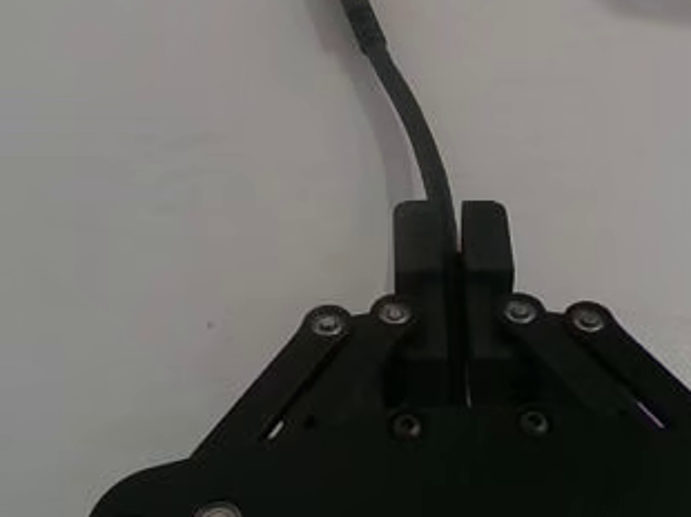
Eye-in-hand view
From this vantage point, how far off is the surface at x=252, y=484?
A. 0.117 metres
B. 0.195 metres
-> A
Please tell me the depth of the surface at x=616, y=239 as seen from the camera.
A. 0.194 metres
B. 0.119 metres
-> A
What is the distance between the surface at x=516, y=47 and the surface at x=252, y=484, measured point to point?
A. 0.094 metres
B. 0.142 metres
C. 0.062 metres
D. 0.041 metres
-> B
